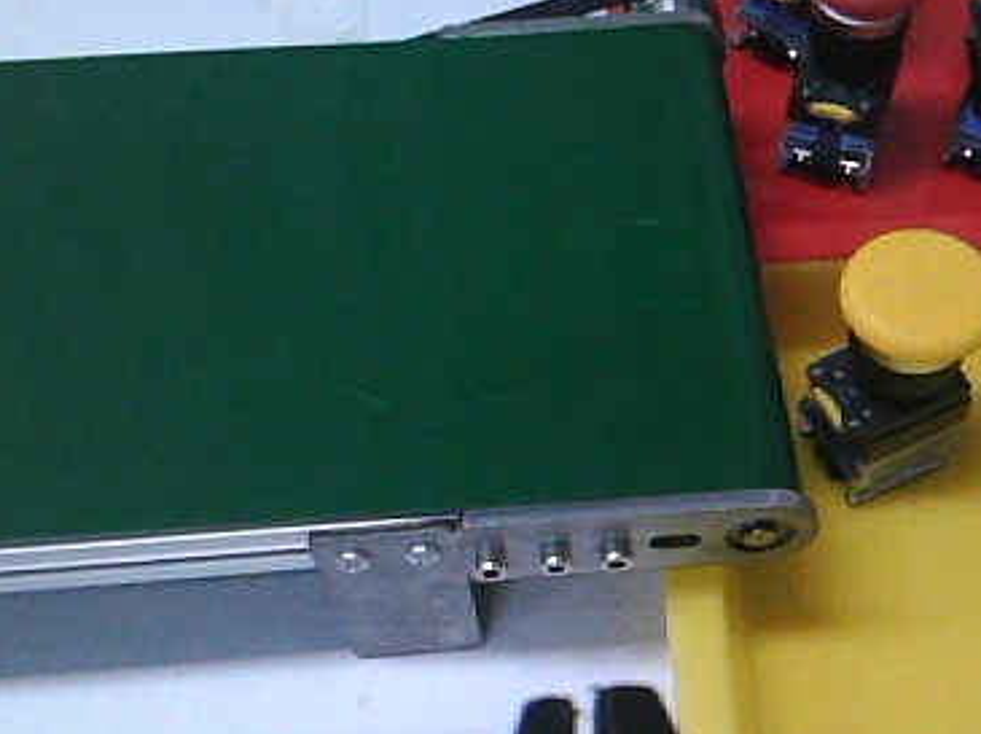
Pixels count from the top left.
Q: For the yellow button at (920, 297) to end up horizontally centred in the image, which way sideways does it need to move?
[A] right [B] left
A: [B]
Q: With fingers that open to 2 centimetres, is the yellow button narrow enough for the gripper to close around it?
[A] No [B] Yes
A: [A]
